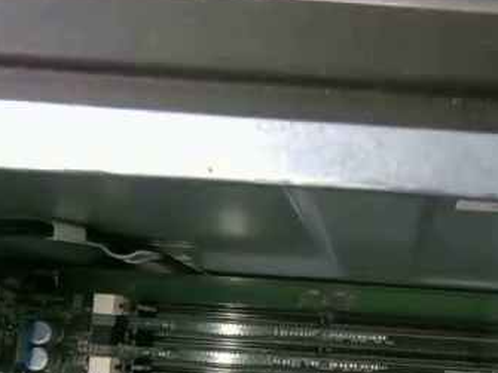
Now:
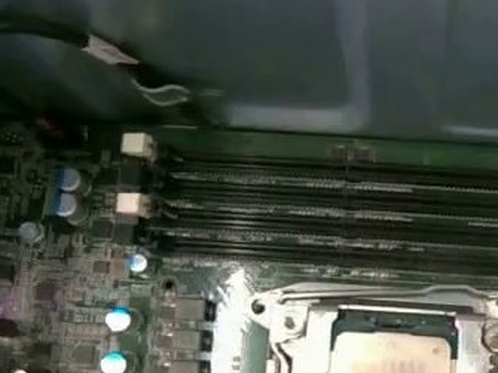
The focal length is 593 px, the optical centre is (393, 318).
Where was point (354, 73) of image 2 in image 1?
[325, 253]
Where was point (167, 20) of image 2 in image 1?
[131, 221]
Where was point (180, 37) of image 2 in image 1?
[146, 227]
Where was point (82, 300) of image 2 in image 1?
out of view
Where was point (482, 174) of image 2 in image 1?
[458, 322]
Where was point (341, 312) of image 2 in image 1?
out of view
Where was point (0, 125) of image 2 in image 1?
out of view
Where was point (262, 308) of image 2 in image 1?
out of view
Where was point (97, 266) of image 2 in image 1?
out of view
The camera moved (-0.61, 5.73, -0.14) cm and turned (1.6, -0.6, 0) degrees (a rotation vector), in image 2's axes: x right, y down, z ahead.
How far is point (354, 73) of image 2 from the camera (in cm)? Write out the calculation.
Match in image 1: (325, 253)
Lens distortion: small
Corrected for the turn = (325, 253) rotated by (-1.6, 0.6, 0) degrees = (331, 270)
Shift in y = 270 - 73 = 197 px
Pixels from centre = 270 - 318 = -48 px
Depth = (focal length * move down - pixels from centre * move ahead) / shift = (593 * 5.73 - (-48) * (-0.14)) / 197 = (3397.89 - 6.72) / 197 = 3391.17 / 197 = 17.2 cm
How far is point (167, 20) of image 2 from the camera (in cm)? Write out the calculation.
Match in image 1: (131, 221)
Lens distortion: small
Corrected for the turn = (131, 221) rotated by (-1.6, 0.6, 0) degrees = (139, 238)
Shift in y = 238 - 20 = 218 px
Pixels from centre = 238 - 318 = -80 px
Depth = (focal length * move down - pixels from centre * move ahead) / shift = (593 * 5.73 - (-80) * (-0.14)) / 218 = (3397.89 - 11.2) / 218 = 3386.69 / 218 = 15.5 cm
